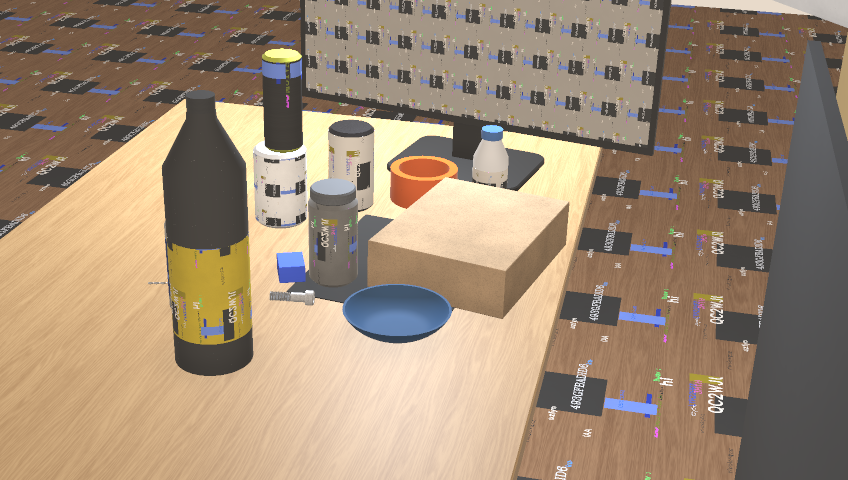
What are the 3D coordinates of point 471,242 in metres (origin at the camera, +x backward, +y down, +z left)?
(-1.504, 0.003, -0.059)

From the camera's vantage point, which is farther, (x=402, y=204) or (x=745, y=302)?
(x=745, y=302)

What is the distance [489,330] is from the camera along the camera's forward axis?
4.719ft

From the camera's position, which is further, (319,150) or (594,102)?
(319,150)

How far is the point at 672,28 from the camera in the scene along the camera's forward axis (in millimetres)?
5351

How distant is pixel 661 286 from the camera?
3.052m

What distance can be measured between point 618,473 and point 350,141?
990 millimetres

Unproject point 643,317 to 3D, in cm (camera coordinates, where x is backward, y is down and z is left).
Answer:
(-290.0, 18.7, -53.0)

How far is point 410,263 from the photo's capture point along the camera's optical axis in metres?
1.487

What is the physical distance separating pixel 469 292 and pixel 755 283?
1802mm

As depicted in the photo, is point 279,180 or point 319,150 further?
point 319,150

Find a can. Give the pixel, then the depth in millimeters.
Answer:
(280, 187), 1656 millimeters

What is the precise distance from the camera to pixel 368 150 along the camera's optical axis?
171.1cm

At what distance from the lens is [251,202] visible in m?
1.767

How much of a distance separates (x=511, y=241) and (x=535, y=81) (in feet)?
1.285

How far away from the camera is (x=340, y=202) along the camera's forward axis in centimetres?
147.4

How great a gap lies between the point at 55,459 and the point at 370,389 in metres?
0.335

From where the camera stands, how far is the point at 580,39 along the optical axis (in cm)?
175.8
